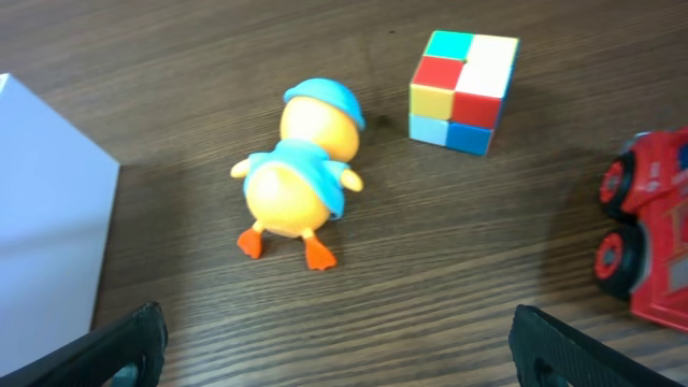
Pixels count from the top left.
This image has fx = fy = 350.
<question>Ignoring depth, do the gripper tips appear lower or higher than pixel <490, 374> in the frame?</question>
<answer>The gripper tips are higher in the frame.</answer>
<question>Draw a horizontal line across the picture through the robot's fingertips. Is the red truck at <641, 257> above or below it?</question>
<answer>The red truck at <641, 257> appears above the robot's fingertips in the picture.</answer>
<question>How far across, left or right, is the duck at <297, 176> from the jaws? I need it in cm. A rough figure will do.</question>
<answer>The left/right gap between the gripper fingers and the duck at <297, 176> measures 2 cm to the left.</answer>
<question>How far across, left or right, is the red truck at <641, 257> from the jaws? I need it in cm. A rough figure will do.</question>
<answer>The left/right gap between the gripper fingers and the red truck at <641, 257> measures 13 cm to the right.</answer>
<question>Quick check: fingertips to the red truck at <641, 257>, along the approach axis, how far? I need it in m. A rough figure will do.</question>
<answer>Along the tool axis, the red truck at <641, 257> sits beyond the tool tip by 0.05 m.</answer>
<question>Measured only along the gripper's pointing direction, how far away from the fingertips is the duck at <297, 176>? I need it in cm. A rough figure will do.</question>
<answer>To be level with the duck at <297, 176>, the gripper must still advance 10 cm.</answer>
